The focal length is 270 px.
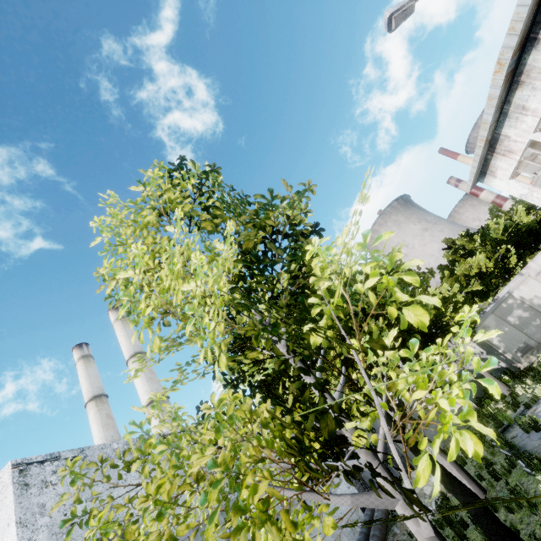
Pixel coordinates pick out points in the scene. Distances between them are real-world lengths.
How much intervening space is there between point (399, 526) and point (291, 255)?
16733 millimetres

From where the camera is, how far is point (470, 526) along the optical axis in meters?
8.73

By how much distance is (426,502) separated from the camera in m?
12.2

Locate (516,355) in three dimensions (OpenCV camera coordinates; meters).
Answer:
(15.29, 5.29, 16.84)

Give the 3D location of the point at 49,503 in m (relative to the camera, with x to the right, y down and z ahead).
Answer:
(-4.62, 4.87, 5.65)

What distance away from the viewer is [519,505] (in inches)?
295

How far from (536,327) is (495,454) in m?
10.3

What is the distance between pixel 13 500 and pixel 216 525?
5531 millimetres

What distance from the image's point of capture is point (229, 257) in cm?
364

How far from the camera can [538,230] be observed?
24359 millimetres

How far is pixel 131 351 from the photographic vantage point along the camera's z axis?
31.5m

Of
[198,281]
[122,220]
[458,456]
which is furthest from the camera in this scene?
[458,456]

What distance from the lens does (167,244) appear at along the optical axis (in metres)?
3.05

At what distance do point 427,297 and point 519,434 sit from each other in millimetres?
14063

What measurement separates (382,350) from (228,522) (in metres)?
2.60

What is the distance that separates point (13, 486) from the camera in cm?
543

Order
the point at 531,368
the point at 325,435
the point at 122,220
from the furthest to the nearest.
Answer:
1. the point at 531,368
2. the point at 122,220
3. the point at 325,435

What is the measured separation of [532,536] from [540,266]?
71.4 feet

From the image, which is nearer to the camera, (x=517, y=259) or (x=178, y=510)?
(x=178, y=510)

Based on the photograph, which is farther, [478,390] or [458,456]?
[478,390]

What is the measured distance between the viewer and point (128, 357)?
30828 mm

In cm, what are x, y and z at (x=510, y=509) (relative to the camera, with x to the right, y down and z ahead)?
(674, 671, 761)

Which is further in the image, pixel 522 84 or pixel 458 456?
pixel 522 84
